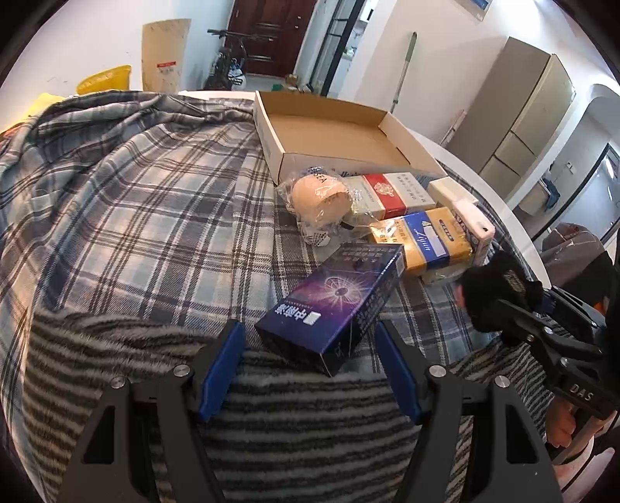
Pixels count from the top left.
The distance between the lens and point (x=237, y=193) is 19.3 cm.
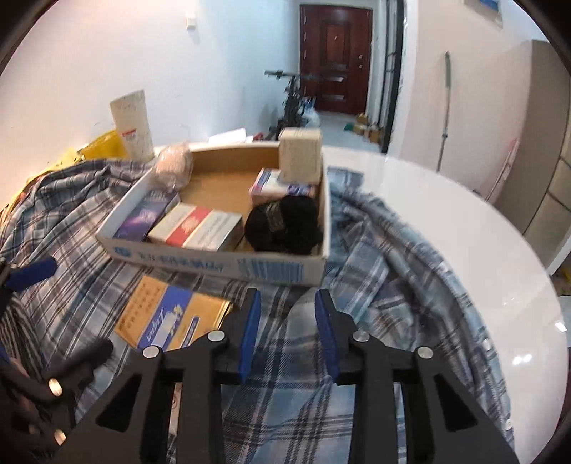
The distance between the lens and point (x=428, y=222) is 24.7 cm.
